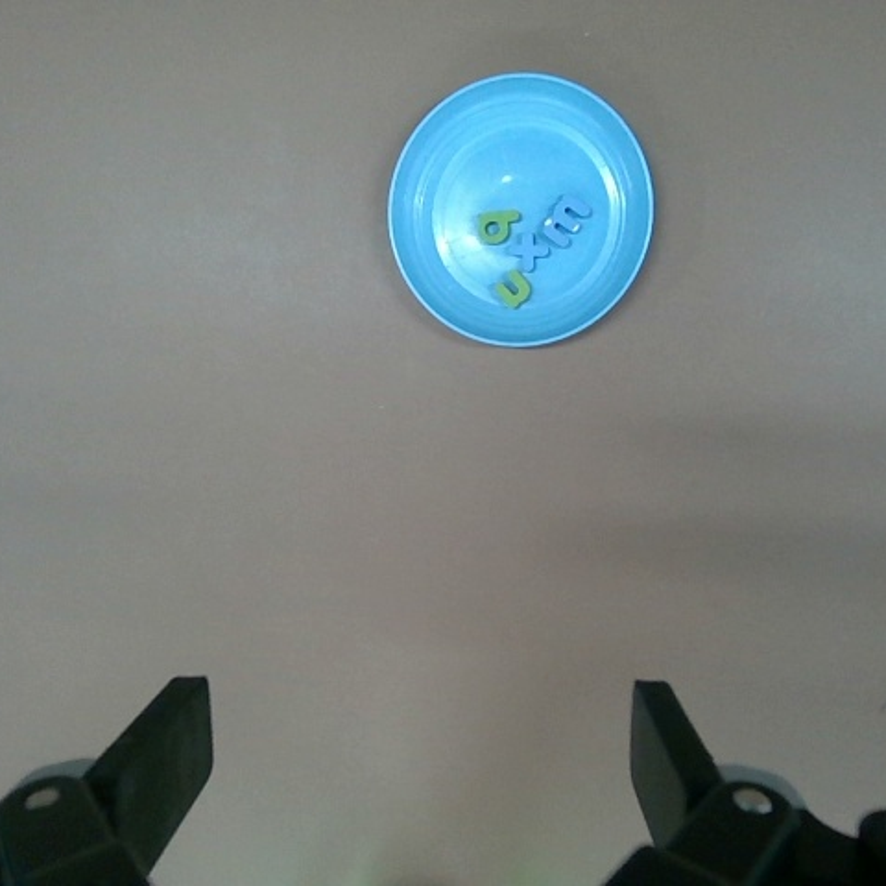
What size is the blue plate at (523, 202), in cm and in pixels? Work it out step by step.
True size ≈ 19.9 cm
Edges: (426, 305), (616, 115)
Size in pixels = √((616 − 426)² + (305 − 115)²) = 269 px
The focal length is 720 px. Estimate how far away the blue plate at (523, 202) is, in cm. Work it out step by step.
Distance = focal length × true size ÷ size in pixels = 720 × 19.9 ÷ 269 = 53.3 cm
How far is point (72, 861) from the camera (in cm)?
8.5
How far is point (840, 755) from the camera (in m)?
0.621
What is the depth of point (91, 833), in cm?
9.5
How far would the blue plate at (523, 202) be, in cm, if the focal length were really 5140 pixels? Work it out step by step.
Distance = focal length × true size ÷ size in pixels = 5140 × 19.9 ÷ 269 = 380.2 cm
